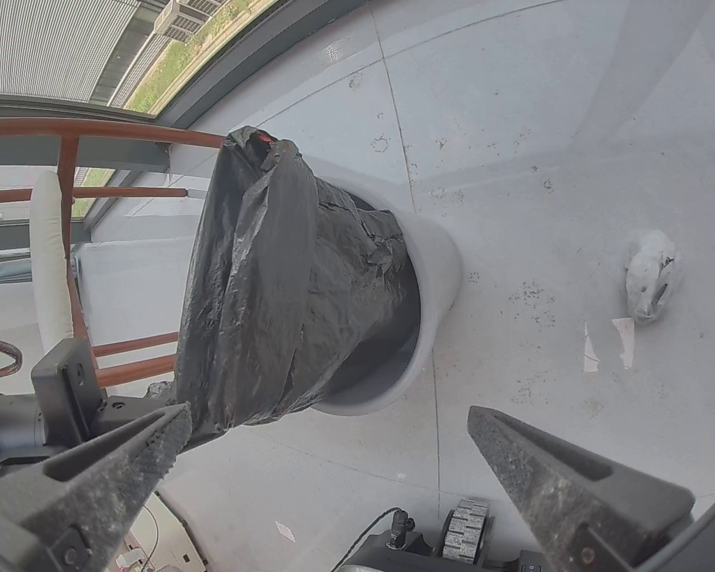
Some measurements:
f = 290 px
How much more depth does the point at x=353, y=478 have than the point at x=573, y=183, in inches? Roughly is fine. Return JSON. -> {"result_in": 11}
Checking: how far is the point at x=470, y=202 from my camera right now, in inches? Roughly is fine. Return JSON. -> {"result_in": 16}
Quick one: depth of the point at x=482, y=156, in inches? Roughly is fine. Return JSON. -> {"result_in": 15}
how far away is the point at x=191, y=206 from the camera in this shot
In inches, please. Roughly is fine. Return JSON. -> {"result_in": 29}
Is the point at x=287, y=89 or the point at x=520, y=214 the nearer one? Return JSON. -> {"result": "point at x=520, y=214"}
